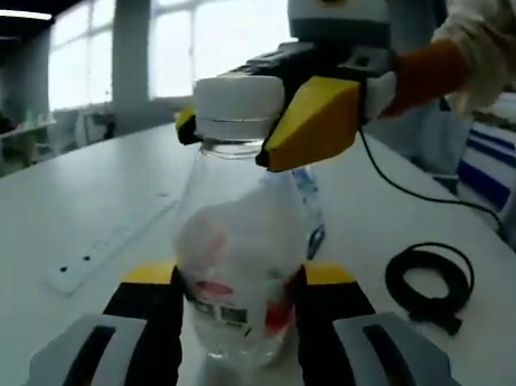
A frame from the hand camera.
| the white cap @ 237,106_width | 2.0 cm |
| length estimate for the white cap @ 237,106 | 2.8 cm |
